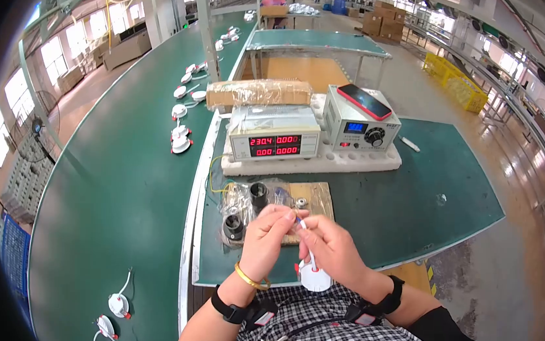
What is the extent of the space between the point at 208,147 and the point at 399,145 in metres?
0.682

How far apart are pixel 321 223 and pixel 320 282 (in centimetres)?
12.5

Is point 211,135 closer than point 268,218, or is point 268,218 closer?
point 268,218

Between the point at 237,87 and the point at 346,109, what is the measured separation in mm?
306

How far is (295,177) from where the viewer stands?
1.852ft

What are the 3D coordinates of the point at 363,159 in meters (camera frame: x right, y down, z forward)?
(0.270, -0.033, 0.552)

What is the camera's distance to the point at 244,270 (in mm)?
257

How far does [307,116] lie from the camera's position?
49.8 centimetres

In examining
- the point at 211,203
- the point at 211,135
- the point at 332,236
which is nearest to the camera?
the point at 332,236

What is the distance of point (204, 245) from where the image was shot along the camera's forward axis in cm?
44.8

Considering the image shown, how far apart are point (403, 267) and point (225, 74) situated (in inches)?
64.56

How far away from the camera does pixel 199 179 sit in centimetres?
57.6

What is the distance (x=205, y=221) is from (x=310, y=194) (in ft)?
0.934

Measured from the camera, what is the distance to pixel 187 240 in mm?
469

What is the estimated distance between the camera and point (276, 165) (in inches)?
21.85

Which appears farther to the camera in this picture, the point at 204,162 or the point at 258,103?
the point at 204,162

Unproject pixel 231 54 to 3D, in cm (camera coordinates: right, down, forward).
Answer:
(-31.9, -83.4, 125.1)

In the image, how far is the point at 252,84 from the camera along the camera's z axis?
1.724 ft

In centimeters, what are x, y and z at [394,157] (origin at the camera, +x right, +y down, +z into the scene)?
(38.3, -4.3, 54.3)

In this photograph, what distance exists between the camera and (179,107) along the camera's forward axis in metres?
0.804

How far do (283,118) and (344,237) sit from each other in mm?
334

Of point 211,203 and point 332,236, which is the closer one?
point 332,236

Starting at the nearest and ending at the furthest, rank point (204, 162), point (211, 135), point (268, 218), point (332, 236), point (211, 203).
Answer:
point (332, 236), point (268, 218), point (211, 203), point (204, 162), point (211, 135)
